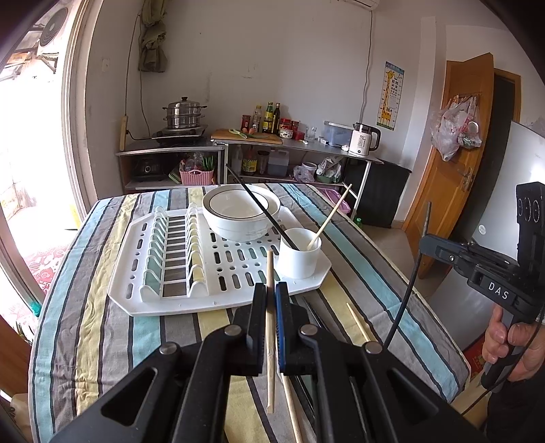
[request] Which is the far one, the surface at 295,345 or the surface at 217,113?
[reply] The surface at 217,113
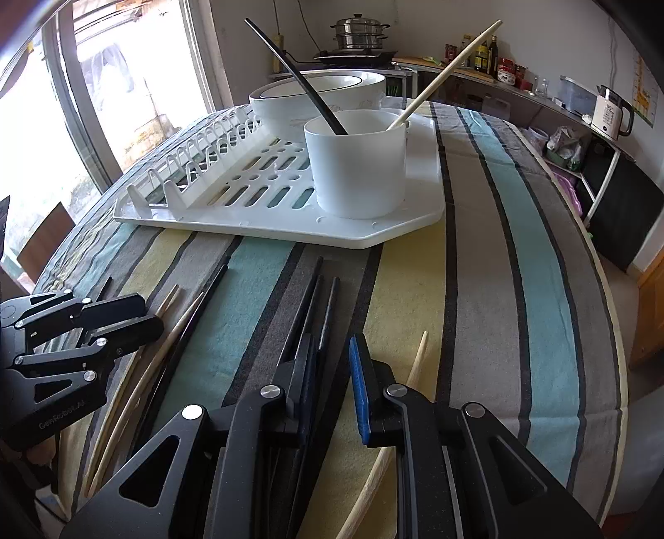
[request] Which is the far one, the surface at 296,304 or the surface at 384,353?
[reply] The surface at 296,304
